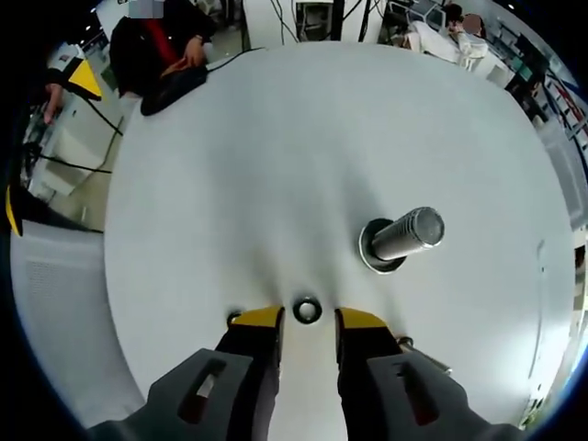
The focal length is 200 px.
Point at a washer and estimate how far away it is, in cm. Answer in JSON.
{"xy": [308, 310], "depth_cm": 12.3}
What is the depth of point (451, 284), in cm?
12.3
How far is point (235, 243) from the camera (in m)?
0.135
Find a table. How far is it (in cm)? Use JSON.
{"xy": [275, 139], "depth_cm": 15.8}
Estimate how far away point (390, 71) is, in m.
0.194
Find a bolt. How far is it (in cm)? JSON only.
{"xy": [405, 234], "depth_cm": 7.6}
